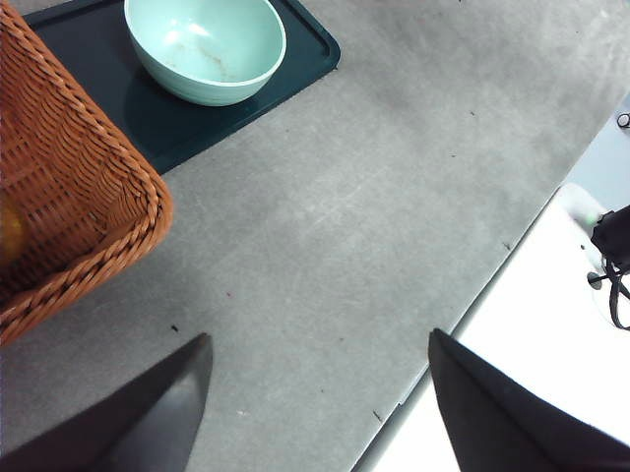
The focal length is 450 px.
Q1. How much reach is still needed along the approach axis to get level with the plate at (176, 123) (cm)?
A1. 26.4cm

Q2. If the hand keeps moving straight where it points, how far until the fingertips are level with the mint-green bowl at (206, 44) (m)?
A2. 0.330m

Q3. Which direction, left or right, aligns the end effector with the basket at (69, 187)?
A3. left

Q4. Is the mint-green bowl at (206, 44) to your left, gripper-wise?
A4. yes

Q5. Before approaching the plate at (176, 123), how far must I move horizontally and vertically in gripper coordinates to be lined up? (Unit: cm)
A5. 11.8cm left, then 3.0cm up

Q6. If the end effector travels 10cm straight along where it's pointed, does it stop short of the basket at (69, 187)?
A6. yes

